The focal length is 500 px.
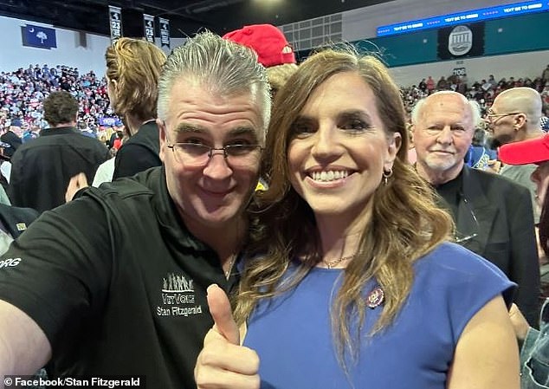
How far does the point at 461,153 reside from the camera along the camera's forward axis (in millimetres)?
2523

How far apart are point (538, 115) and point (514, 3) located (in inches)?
377

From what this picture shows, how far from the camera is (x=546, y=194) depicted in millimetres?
1501

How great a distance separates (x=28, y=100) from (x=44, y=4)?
2388mm

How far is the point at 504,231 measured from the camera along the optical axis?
2342 millimetres

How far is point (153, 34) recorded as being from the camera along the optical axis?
13211 mm

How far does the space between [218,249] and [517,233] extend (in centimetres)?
167

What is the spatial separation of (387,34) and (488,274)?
13763mm

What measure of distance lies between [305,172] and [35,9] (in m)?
12.6

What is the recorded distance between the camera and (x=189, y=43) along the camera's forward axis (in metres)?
1.30

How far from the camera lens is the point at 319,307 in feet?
3.62

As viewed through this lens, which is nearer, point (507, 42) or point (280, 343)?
point (280, 343)

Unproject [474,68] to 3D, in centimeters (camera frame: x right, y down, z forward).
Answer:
(523, -330, 1316)

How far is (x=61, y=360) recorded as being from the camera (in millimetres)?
1031

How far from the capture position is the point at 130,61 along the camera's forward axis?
2.13 meters

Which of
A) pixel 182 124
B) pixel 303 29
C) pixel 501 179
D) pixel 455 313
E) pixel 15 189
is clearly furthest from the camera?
pixel 303 29

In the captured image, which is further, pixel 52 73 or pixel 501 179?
pixel 52 73

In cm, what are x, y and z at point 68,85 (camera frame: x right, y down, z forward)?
(-515, -273, 1263)

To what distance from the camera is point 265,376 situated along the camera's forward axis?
1.07 meters

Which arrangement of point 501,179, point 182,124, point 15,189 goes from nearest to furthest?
point 182,124 < point 501,179 < point 15,189

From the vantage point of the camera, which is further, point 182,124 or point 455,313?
point 182,124

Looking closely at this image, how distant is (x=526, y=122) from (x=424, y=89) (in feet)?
34.6

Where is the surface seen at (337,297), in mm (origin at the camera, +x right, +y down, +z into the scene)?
(137, 225, 1100)
